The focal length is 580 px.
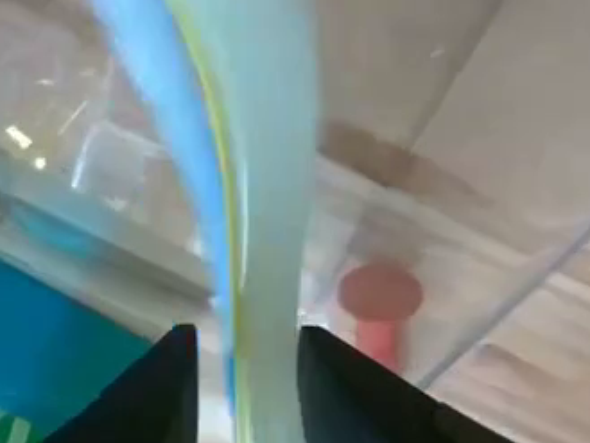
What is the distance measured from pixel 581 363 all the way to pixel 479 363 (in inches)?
1.44

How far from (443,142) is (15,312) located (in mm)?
201

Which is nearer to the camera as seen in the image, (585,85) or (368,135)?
(585,85)

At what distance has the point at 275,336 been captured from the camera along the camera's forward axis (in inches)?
5.62

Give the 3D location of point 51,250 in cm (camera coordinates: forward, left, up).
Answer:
(26.2, 11.6, -1.3)

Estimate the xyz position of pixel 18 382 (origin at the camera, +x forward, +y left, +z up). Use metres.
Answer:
(0.240, 0.123, -0.072)

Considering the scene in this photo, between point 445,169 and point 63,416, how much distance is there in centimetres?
18.8

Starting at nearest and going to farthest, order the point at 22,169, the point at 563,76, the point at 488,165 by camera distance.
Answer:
the point at 563,76, the point at 488,165, the point at 22,169

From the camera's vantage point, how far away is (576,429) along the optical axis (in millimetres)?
267

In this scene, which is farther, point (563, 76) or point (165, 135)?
point (165, 135)

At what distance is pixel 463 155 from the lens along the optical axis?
0.637 ft

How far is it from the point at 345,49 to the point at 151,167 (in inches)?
3.40

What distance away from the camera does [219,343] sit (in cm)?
26.3

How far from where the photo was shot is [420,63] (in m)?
0.178

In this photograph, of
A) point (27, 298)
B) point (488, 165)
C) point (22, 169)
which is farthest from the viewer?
point (27, 298)

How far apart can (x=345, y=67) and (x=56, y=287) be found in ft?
0.595

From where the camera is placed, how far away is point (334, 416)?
0.089 m

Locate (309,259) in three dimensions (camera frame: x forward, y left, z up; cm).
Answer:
(23.5, -0.5, -1.5)

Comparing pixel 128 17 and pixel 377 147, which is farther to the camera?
pixel 377 147

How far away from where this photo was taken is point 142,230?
0.795 feet

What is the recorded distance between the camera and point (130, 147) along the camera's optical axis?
0.710 feet

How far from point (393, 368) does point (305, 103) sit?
134 millimetres

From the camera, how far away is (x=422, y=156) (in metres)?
0.197
